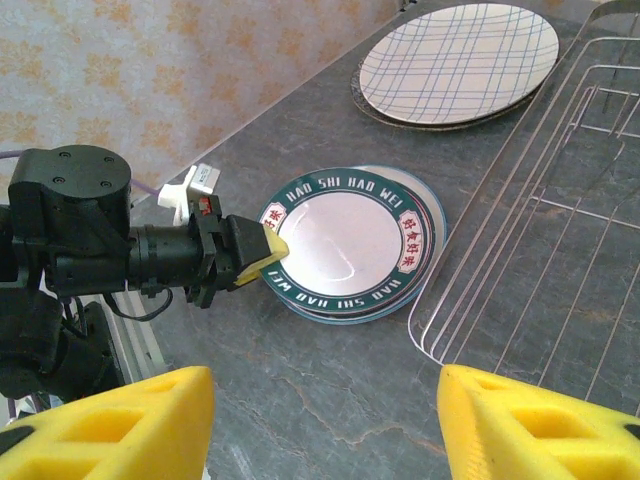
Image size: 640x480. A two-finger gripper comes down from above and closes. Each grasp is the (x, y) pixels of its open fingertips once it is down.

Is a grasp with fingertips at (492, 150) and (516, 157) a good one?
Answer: Yes

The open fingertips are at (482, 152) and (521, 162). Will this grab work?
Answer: Yes

